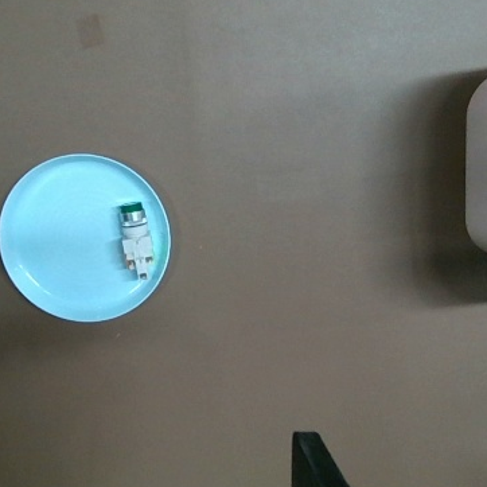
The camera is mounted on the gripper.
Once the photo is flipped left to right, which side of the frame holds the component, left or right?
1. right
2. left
1. right
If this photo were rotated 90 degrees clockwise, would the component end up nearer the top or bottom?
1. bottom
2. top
2. top
